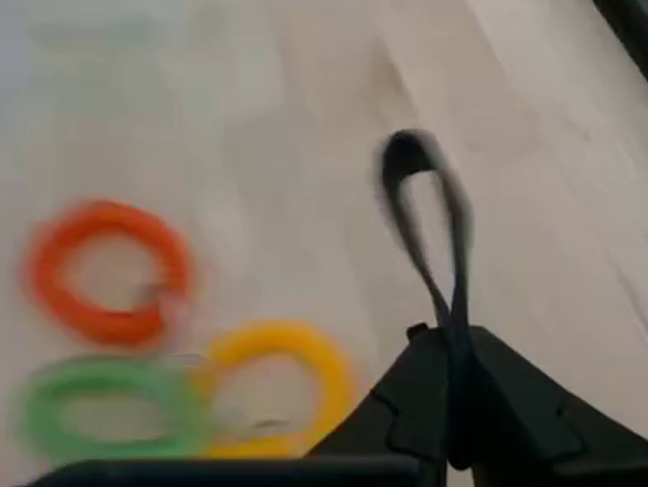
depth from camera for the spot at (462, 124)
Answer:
~21.7 cm.
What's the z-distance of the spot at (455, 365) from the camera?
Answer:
~8.6 cm.
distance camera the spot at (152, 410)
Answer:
~16.7 cm.
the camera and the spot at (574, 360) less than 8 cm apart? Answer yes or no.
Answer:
No.
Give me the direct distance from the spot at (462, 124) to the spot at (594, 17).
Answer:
~10.0 cm.
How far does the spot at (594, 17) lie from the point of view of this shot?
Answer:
~24.6 cm.
